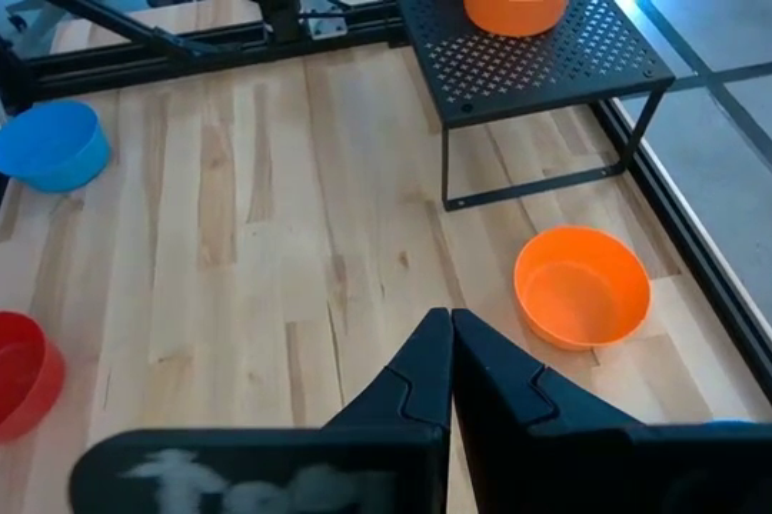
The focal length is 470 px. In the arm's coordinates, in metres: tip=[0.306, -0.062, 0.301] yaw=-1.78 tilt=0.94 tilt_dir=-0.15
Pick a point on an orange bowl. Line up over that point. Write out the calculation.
Orange bowl: pixel (581, 280)
Where the gripper would land: (459, 491)
Offset right in the image ≈ 0.128 m
Offset up in the image ≈ 0.187 m
Image right, in the arm's axes = (cos(yaw), sin(yaw)) = (cos(-1.78), sin(-1.78)) = (-0.208, -0.978)
Image up, in the arm's axes = (-sin(yaw), cos(yaw)) = (0.978, -0.208)
Move = offset right * image right + offset up * image up = 0.128 * (-0.208, -0.978) + 0.187 * (0.978, -0.208) = (0.156, -0.164) m
New position = tip + move = (0.306, -0.062) + (0.156, -0.164) = (0.462, -0.226) m
Length of the move = sqrt(0.156^2 + (-0.164)^2) = 0.226 m
Lined up already (within 0.02 m)? 0.226 >= 0.02, so no
